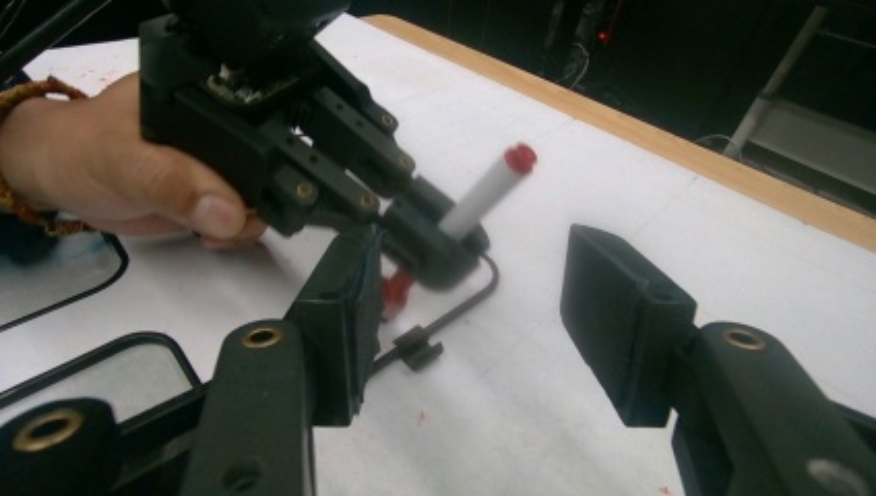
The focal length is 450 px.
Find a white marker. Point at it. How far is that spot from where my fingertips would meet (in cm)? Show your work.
Where the fingertips would meet: pixel (472, 273), depth ≈ 11.2 cm
White marker: pixel (513, 168), depth ≈ 15.0 cm
Forward = object depth − fingertip depth = 15.0 − 11.2 = 3.8 cm
Right of the fingertips ≈ 1.7 cm
Down from the fingertips ≈ -3.3 cm
Total distance = √(forward² + right² + down²) = √(3.8² + 1.7² + (-3.3)²) = 5.3 cm
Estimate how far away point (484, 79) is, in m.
0.47
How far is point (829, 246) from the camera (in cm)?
31.1
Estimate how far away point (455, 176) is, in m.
0.33
